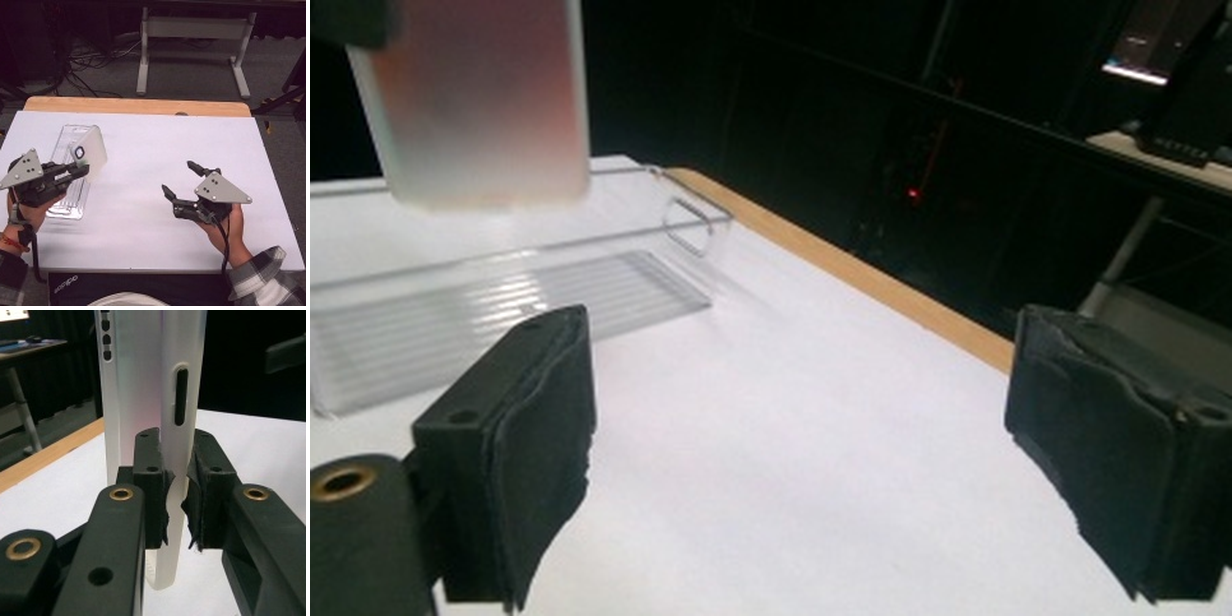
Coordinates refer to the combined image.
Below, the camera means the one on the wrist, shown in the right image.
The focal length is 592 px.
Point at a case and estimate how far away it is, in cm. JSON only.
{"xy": [479, 93], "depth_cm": 19.0}
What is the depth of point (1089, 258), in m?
1.55
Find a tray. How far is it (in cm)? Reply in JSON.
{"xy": [487, 297], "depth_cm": 38.7}
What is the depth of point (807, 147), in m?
1.59
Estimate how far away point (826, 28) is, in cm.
160.3
